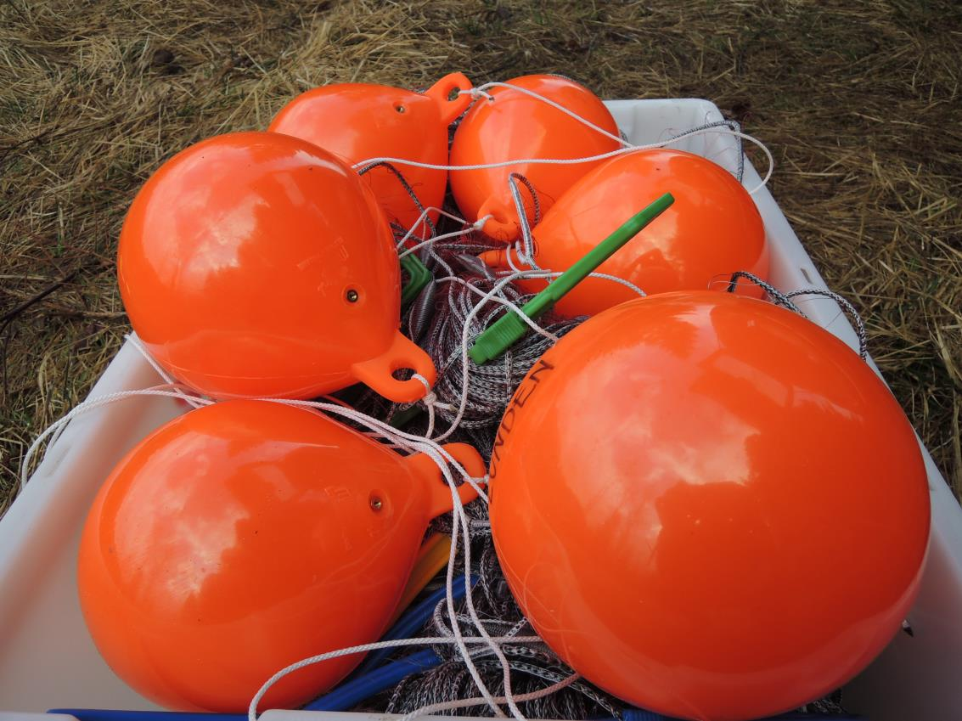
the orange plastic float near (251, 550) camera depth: 0.588 m
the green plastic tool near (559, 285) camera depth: 0.643 m
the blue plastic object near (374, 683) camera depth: 0.651 m
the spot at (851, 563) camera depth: 0.496 m
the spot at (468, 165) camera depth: 0.886 m
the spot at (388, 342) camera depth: 0.720 m
